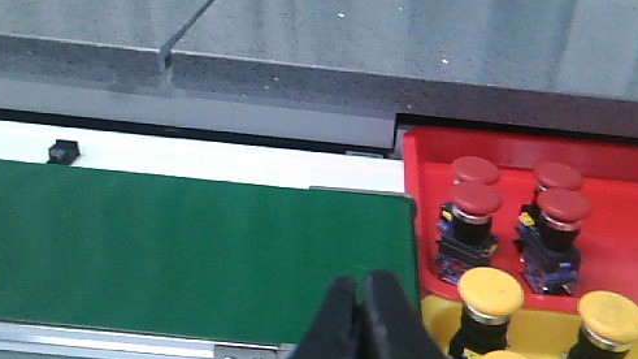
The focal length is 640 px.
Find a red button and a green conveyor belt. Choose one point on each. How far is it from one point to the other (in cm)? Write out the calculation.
Red button: at (476, 198), depth: about 45.5 cm
Green conveyor belt: at (55, 243), depth: about 38.6 cm
Gap in the image plane: about 26.6 cm
Depth gap = 45.5 - 38.6 = 6.9 cm
Distance = sqrt(gap in the image plane^2 + depth gap^2) = sqrt(26.6^2 + 6.9^2) = 27.5 cm
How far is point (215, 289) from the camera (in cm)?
36.4
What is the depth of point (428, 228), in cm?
53.7
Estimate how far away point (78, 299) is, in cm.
34.8
